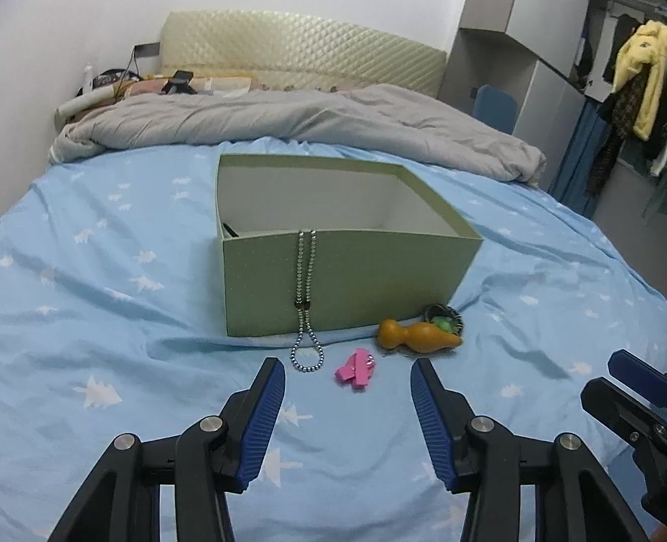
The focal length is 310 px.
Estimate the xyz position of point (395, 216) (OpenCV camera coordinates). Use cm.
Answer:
(8.7, -7.8, 42.7)

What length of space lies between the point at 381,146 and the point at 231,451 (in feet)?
2.710

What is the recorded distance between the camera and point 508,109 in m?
1.527

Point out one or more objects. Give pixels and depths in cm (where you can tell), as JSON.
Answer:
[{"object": "silver ball-bead chain", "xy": [307, 298]}, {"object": "rumpled grey duvet", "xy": [304, 118], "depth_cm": 72.9}, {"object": "small pink hair clip", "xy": [356, 370], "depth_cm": 24.7}, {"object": "open sage-green cardboard box", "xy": [355, 283], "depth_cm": 26.5}, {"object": "quilted cream headboard", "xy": [304, 55], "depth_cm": 146.9}]

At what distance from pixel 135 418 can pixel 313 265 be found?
0.609 ft

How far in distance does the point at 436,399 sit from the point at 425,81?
2.154 meters

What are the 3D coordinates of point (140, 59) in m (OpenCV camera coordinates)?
(-1.148, -1.251, 1.232)

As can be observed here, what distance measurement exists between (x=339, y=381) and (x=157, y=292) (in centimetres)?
20.2

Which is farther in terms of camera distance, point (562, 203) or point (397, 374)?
point (562, 203)

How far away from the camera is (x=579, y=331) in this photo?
0.357 m

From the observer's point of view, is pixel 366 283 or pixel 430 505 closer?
pixel 430 505

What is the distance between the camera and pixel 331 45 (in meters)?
1.462

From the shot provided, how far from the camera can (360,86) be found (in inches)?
64.99

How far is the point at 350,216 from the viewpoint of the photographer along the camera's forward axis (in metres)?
0.431

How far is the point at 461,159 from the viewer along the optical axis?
33.92 inches

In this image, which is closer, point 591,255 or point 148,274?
point 148,274

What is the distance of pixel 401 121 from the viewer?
1093 mm

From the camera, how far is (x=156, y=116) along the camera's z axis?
2.061 feet
